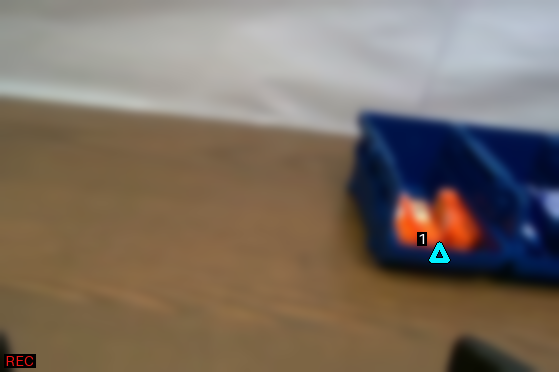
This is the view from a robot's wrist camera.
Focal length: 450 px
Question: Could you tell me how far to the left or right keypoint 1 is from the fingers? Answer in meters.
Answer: Right by 0.158m

